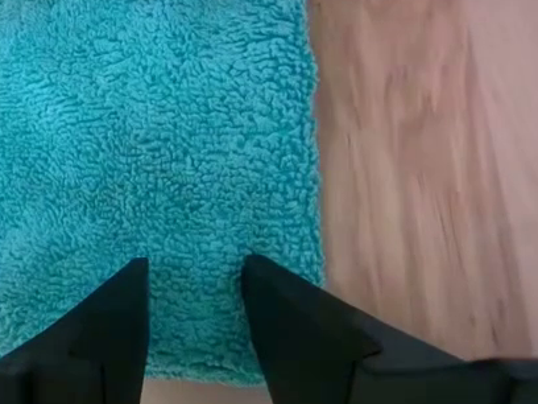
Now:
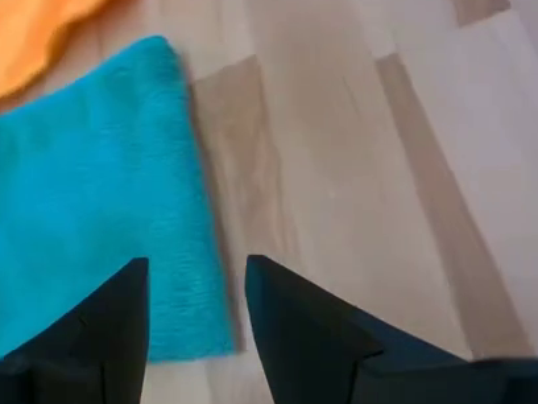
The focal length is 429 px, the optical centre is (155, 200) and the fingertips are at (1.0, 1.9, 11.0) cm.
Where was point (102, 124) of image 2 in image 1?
out of view
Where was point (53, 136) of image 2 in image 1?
out of view
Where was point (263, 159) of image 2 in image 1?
[438, 56]
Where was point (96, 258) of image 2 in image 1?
[101, 189]
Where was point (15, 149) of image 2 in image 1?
out of view
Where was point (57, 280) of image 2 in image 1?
[28, 210]
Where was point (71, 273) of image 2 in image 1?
[55, 205]
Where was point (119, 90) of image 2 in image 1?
out of view
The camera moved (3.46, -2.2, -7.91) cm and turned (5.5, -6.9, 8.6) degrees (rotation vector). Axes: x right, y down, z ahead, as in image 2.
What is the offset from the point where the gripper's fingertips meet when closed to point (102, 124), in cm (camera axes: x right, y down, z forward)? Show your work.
Match in image 1: out of view, so can't triangulate
Estimated depth: about 22.1 cm
Right of the camera = (x - centre x) * depth / focal length = (102 - 155) * 22.1 / 429 = -2.7 cm
Down from the camera = (y - centre y) * depth / focal length = (124 - 200) * 22.1 / 429 = -3.9 cm
From the fingertips = (right, down, depth) - fingertips = (-2.7, -3.9, 22.1) - (1.0, 1.9, 11.0) = (-3.7, -5.8, 11.1) cm
Between the fingers? no
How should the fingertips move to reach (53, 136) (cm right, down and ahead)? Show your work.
Match in image 1: out of view, so can't triangulate
Estimated depth: about 23.7 cm
Right of the camera = (x - centre x) * depth / focal length = (53 - 155) * 23.7 / 429 = -5.6 cm
Down from the camera = (y - centre y) * depth / focal length = (136 - 200) * 23.7 / 429 = -3.5 cm
From the fingertips = (right, down, depth) - fingertips = (-5.6, -3.5, 23.7) - (1.0, 1.9, 11.0) = (-6.6, -5.4, 12.7) cm
Between the fingers? no
